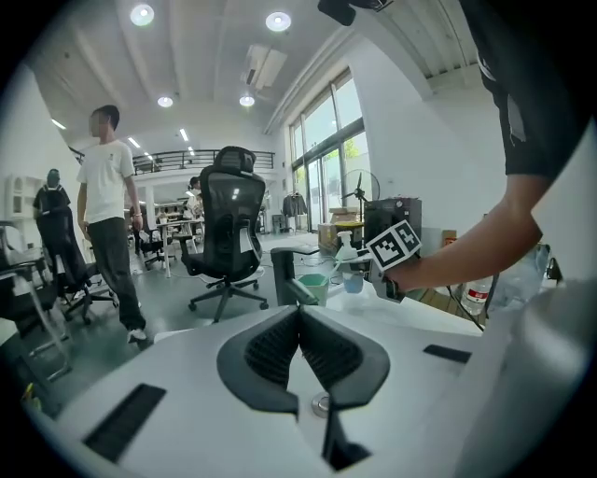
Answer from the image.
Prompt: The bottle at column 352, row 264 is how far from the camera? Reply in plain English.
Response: From the lens, the bottle at column 352, row 264 is about 0.31 meters away.

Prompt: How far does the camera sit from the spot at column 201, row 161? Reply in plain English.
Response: Relative to the camera, the spot at column 201, row 161 sits at a depth of 4.57 meters.

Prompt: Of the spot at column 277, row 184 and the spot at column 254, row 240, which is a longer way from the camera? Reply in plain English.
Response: As for the spot at column 277, row 184 and the spot at column 254, row 240, the farther away is the spot at column 277, row 184.

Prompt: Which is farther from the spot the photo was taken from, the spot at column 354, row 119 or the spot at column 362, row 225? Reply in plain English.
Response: Ranking the spot at column 354, row 119 and the spot at column 362, row 225 by depth, the farther comes out as the spot at column 354, row 119.

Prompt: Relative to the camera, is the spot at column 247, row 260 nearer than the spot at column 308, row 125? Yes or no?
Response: Yes.

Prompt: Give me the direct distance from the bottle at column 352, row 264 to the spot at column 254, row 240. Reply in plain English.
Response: In the real scene, the bottle at column 352, row 264 and the spot at column 254, row 240 are separated by 0.86 meters, point to point.

